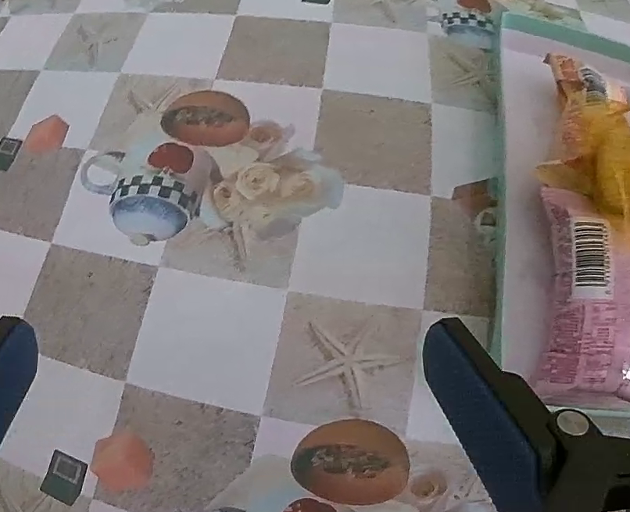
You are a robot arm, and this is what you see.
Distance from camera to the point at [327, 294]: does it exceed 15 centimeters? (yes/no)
Yes
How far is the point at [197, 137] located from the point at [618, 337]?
25 centimeters
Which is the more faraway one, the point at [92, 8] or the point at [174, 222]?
The point at [92, 8]
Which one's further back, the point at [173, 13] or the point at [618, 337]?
The point at [173, 13]
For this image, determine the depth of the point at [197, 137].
26 centimeters
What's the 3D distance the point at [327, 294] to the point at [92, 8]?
28 centimeters
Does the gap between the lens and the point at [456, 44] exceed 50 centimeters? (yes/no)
No
